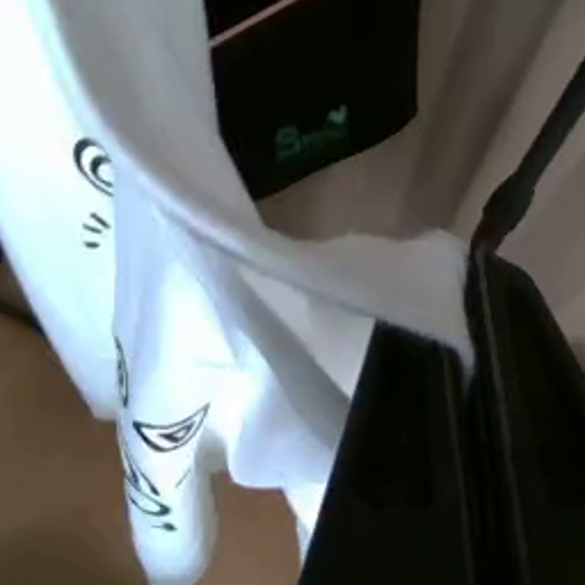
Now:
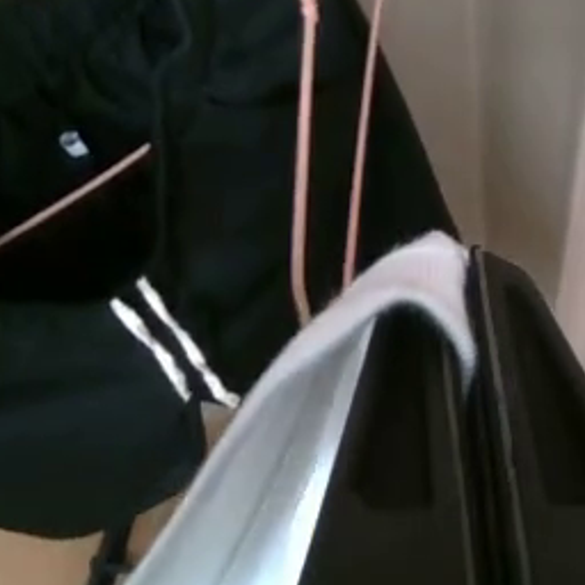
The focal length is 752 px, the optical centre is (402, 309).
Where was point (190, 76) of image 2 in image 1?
out of view
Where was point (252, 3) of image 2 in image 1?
out of view
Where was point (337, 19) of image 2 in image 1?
out of view
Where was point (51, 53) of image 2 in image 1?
out of view
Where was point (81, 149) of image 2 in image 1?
out of view
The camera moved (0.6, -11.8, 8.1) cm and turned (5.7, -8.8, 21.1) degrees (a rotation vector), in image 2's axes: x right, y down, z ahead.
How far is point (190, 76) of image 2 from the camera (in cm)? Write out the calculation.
Match in image 1: out of view, so can't triangulate
Depth ≈ 44.4 cm
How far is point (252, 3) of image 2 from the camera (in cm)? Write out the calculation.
Match in image 1: out of view, so can't triangulate
Depth ≈ 44.6 cm
